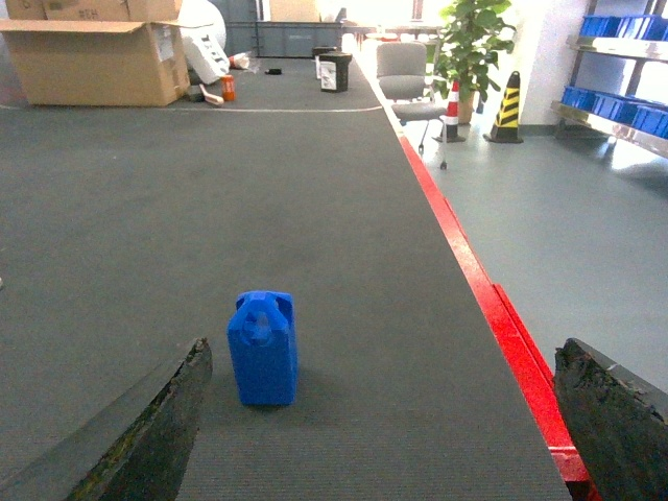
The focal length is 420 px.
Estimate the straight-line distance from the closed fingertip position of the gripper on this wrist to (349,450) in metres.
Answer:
0.242

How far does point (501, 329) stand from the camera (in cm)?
44.4

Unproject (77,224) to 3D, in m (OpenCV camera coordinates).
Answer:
(-0.408, -0.053, 0.642)

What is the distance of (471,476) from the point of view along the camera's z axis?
0.294 metres

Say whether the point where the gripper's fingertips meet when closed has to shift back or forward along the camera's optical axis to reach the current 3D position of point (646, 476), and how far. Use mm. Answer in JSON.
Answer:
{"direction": "back", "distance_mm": 28}

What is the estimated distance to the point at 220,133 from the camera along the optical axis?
1126mm

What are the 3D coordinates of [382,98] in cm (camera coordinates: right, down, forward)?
(15.3, -60.1, 156.2)

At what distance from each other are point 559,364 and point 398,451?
244mm

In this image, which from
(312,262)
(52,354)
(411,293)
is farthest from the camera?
(312,262)

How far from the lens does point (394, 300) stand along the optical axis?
1.575ft

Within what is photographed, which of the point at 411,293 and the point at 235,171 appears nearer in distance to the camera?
the point at 411,293

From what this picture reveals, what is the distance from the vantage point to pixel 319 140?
1.063m

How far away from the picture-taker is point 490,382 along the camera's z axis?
1.211 ft

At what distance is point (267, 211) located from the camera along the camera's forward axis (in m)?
0.699

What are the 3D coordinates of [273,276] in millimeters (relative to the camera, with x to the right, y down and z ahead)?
(-85, 21, 523)

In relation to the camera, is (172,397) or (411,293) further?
(411,293)

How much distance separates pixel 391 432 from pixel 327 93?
1.554 m

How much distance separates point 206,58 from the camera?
175.7 cm

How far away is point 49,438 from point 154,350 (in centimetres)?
10.8

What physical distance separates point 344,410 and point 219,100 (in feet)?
4.323

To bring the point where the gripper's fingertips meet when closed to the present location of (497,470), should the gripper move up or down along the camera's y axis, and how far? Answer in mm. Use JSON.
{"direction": "down", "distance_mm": 129}

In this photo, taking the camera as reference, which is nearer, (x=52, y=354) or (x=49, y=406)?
(x=49, y=406)

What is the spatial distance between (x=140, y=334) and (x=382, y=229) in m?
0.368

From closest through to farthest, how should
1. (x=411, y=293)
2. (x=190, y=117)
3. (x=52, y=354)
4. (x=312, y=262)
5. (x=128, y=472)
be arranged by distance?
(x=128, y=472) < (x=52, y=354) < (x=411, y=293) < (x=312, y=262) < (x=190, y=117)

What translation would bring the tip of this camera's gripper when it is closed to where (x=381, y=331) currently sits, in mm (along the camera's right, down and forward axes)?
(32, 52, 329)

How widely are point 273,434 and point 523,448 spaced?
0.190 meters

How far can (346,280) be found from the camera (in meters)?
0.516
